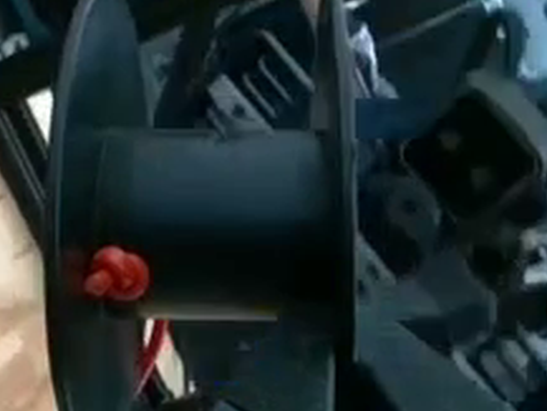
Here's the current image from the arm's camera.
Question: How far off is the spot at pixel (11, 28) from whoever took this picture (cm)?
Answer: 259.3 centimetres

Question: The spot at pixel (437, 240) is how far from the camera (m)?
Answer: 0.311 metres

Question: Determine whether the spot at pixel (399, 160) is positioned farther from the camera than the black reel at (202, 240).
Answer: yep

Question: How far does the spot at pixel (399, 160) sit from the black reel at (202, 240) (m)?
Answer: 0.218 metres

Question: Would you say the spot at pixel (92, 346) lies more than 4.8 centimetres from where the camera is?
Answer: yep

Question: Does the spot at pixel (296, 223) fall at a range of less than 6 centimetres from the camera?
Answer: nope

